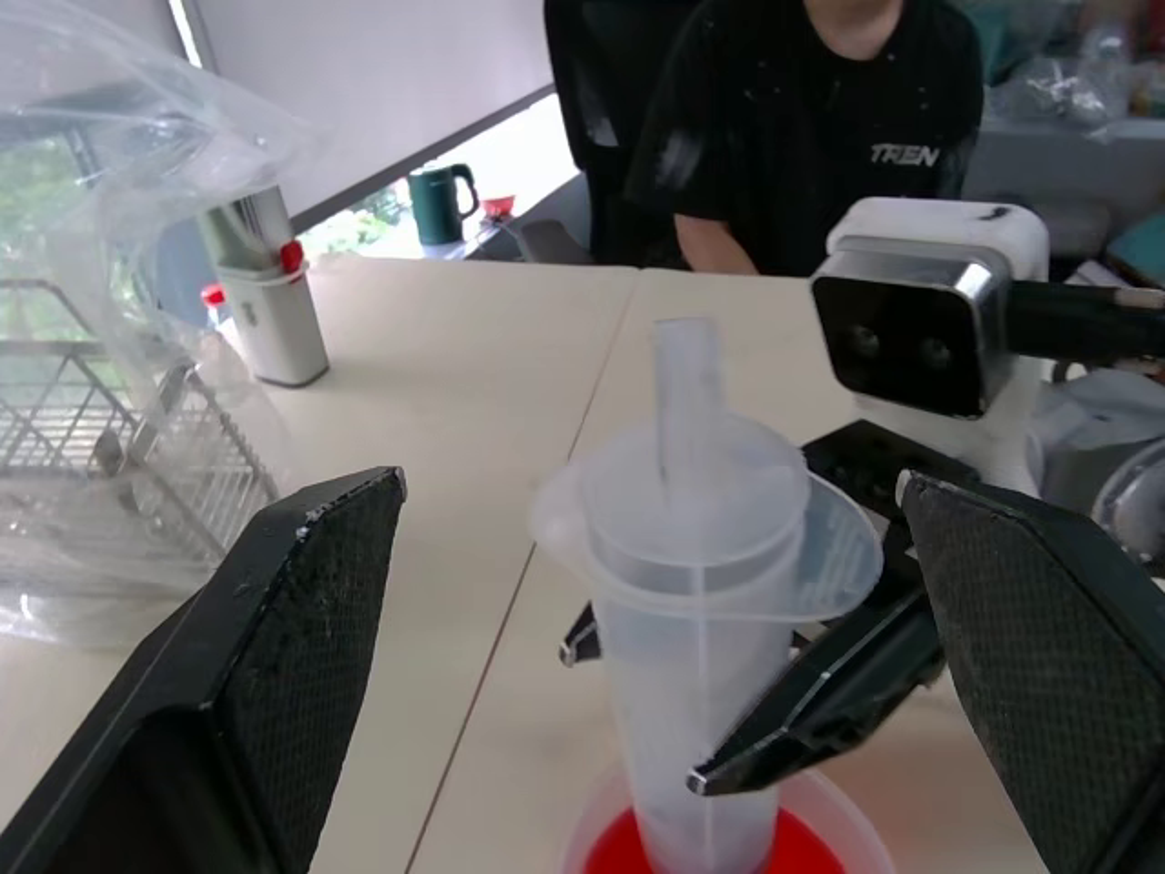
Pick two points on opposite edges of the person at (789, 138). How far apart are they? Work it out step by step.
Physical size ≈ 41.6 cm
Edges: (639, 138), (974, 138)
Size in pixels = 974 - 639 = 335 px
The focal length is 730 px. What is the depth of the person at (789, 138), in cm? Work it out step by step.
Depth = focal length · physical size / size in pixels = 730 · 41.6 / 335 = 90.7 cm
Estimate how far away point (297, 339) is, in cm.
56.2
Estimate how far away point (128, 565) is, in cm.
32.4
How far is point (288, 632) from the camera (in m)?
0.067
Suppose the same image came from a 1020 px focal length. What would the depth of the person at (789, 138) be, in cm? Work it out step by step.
Depth = focal length · physical size / size in pixels = 1020 · 41.6 / 335 = 126.7 cm
